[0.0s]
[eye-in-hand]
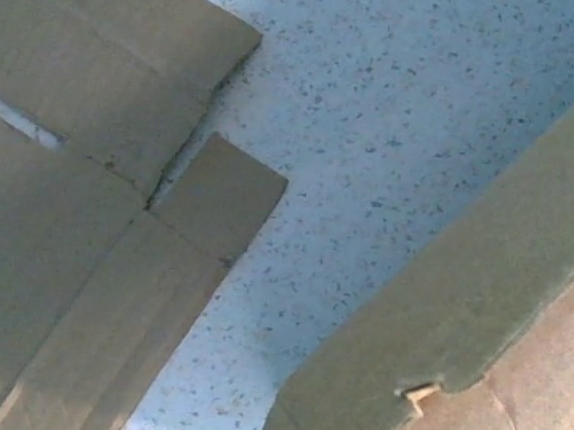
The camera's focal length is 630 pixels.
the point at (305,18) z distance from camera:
0.315 metres
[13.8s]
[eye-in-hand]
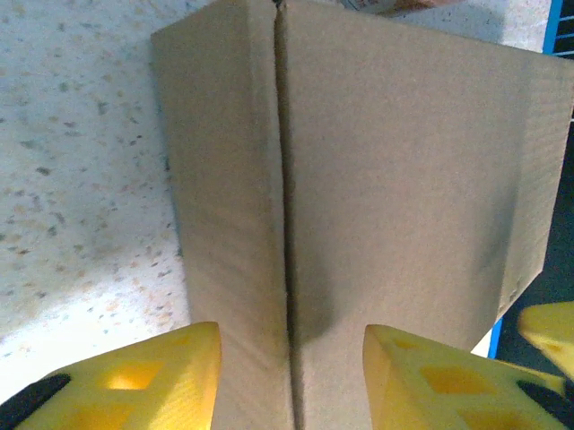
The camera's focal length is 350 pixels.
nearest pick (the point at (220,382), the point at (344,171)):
The point at (344,171)
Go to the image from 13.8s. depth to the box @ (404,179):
0.111 metres
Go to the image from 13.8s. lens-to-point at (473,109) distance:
0.137 metres
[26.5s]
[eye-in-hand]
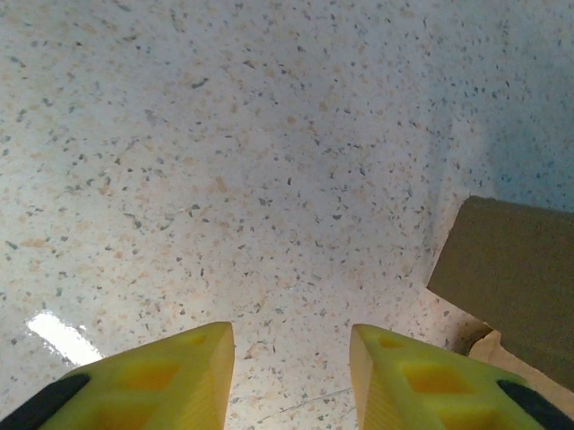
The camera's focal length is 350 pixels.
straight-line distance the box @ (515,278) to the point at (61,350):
0.181 metres
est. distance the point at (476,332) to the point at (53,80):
0.233 metres
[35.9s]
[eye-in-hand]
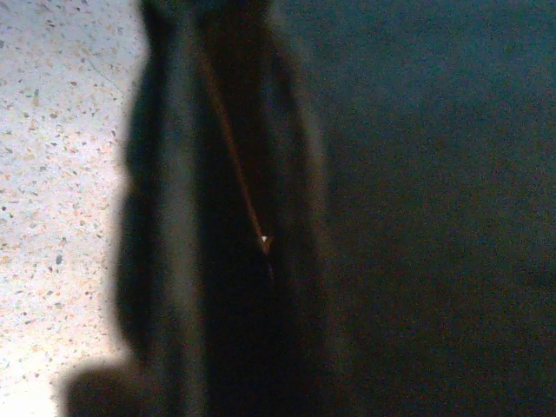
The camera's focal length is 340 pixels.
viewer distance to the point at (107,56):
0.215 metres
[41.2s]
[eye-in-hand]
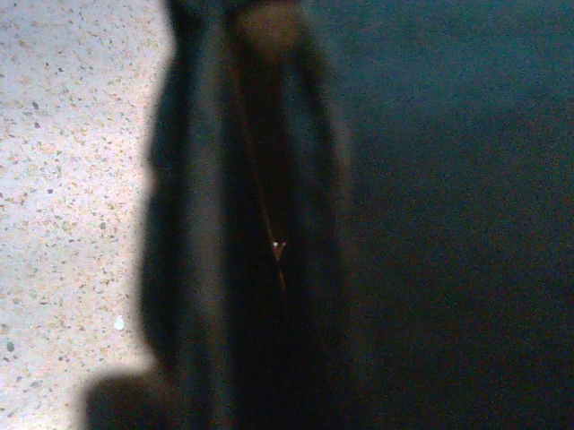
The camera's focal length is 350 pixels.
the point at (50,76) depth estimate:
0.217 metres
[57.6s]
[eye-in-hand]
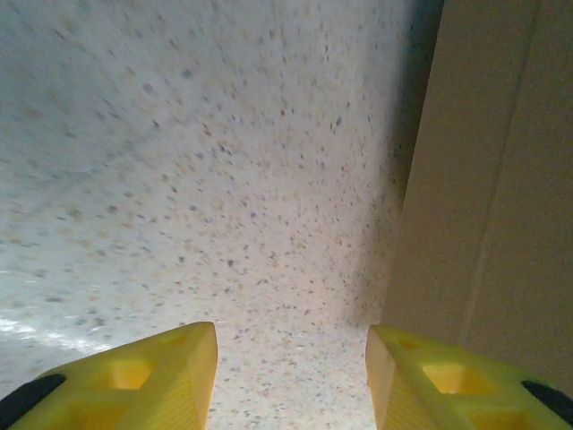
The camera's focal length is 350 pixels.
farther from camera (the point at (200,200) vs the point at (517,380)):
The point at (200,200)
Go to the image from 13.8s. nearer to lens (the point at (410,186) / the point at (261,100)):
The point at (261,100)
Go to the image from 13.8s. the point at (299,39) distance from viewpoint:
0.072 metres
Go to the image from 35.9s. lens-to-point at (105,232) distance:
0.225 metres
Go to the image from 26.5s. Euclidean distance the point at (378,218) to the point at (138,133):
0.117 metres
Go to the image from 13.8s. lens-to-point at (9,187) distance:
0.087 metres
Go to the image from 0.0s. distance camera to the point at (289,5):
0.316 metres
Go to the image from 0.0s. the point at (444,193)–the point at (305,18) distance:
0.109 metres
